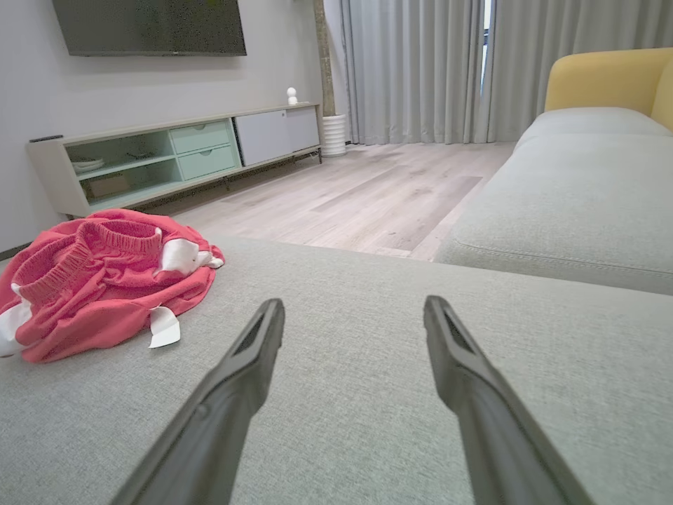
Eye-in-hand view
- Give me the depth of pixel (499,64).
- about 120.0 inches
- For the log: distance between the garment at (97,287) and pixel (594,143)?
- about 49.1 inches
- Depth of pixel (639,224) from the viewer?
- about 19.3 inches
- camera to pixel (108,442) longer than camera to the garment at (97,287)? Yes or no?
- no
